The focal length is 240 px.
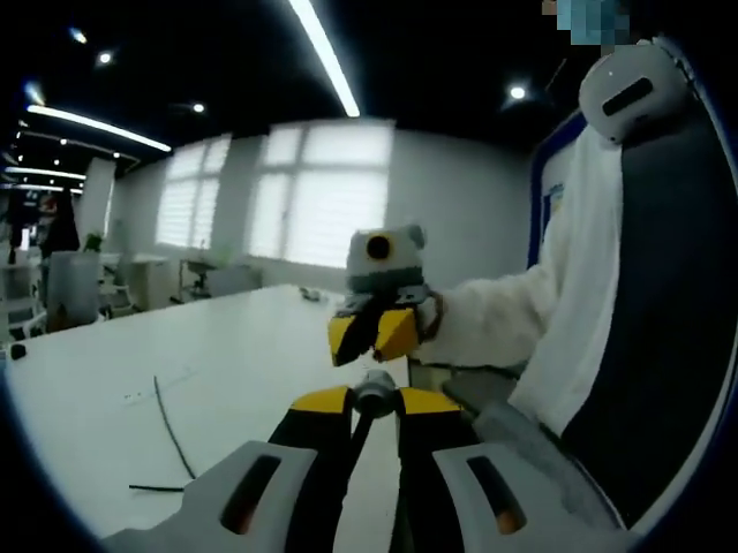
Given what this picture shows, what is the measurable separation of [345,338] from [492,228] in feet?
8.52

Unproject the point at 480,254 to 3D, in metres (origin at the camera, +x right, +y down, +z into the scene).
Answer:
(1.119, -0.255, 2.376)

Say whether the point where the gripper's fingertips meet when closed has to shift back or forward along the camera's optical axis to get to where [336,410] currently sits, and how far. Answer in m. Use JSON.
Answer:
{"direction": "back", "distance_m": 0.034}

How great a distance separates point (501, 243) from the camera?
2.34 meters

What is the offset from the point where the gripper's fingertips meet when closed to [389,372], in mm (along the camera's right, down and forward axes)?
(49, 255, 653)

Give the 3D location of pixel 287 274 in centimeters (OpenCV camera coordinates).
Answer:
(-95.6, -4.0, 262.0)

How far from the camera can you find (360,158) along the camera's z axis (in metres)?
2.44

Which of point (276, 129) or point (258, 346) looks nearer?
point (258, 346)

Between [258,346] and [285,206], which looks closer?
[258,346]

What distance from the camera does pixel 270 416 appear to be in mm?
445

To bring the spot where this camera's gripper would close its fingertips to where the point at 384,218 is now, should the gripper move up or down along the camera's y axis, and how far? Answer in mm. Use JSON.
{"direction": "up", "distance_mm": 676}

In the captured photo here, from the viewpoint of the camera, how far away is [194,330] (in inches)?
30.67

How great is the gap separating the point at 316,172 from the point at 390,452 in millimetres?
2686

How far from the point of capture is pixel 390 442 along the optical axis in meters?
0.42

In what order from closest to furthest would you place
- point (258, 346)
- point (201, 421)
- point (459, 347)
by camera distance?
point (459, 347), point (201, 421), point (258, 346)

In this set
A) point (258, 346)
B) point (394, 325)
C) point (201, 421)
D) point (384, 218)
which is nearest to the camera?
point (394, 325)

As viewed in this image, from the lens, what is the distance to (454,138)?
2.30m

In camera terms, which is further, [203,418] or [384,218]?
[384,218]

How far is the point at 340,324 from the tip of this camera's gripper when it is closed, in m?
0.07

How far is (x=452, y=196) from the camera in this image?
2.36m

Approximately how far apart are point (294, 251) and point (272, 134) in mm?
1587

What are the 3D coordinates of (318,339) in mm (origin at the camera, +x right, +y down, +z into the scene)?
(-229, 257, 991)

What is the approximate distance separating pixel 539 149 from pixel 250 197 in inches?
134.54

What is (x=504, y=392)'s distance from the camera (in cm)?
110.7

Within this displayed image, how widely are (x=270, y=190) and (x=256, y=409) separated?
2673 mm

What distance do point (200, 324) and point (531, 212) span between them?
3.00 meters

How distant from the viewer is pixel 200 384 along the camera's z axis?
47.4 centimetres
